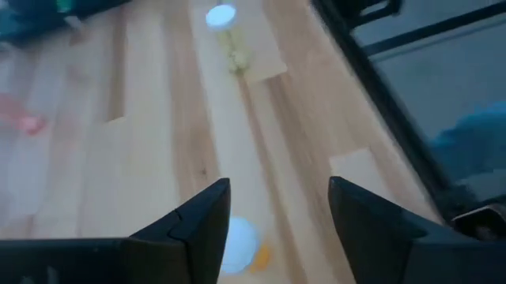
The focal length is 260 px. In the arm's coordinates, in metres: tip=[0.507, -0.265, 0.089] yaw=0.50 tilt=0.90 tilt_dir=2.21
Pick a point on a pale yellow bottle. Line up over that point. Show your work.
Pale yellow bottle: at (222, 15)
Where the gripper would land: (290, 232)
Gap right in the image: about -0.043 m
Gap up in the image: about 0.167 m
Image right, in the arm's axes = (cos(yaw), sin(yaw)) = (cos(0.50), sin(0.50)) = (0.878, 0.479)
Image up, in the arm's axes = (-sin(yaw), cos(yaw)) = (-0.479, 0.878)
Move = gap right * image right + gap up * image up = -0.043 * (0.878, 0.479) + 0.167 * (-0.479, 0.878) = (-0.118, 0.126) m
Target = tip + move = (0.507, -0.265) + (-0.118, 0.126) = (0.389, -0.139) m
Distance to move = sqrt((-0.118)^2 + 0.126^2) = 0.173 m
Lined up before the move (within 0.02 m)? 0.173 >= 0.02, so no
